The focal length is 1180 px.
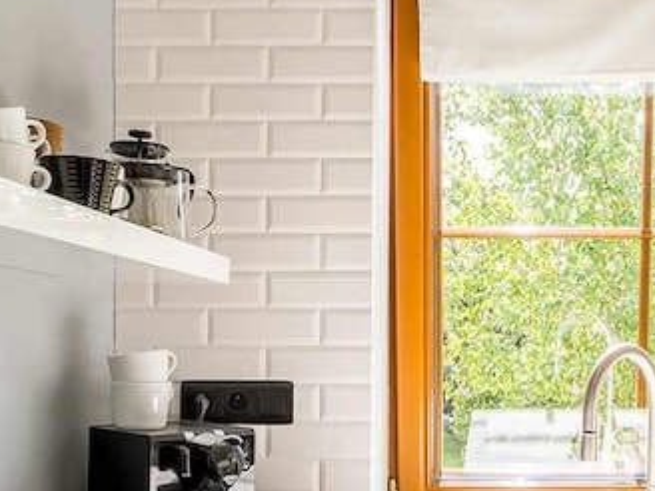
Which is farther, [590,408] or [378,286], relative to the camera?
[378,286]

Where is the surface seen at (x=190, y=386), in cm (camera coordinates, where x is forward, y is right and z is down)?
(232, -26, 27)

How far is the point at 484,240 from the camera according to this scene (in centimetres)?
255

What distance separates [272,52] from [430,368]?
2.45 ft

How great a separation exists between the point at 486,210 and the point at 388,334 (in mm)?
343

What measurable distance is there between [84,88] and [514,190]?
903 mm

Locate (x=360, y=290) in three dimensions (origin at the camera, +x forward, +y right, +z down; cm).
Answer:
(233, 7, 9)

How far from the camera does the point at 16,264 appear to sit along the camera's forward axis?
6.23 feet

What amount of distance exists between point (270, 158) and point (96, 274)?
399 mm

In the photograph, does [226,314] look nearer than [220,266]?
No

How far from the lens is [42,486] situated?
201cm

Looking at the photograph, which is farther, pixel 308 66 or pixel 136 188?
pixel 308 66

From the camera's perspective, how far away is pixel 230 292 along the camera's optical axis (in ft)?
7.78

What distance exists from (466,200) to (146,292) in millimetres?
699

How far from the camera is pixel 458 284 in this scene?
257cm

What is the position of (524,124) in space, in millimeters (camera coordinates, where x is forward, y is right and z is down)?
(2533, 427, -263)

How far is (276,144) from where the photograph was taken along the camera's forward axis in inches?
93.2

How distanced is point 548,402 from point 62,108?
1.15m

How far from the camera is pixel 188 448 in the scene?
1.98 m

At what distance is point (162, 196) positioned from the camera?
72.1 inches

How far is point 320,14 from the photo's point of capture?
93.2 inches
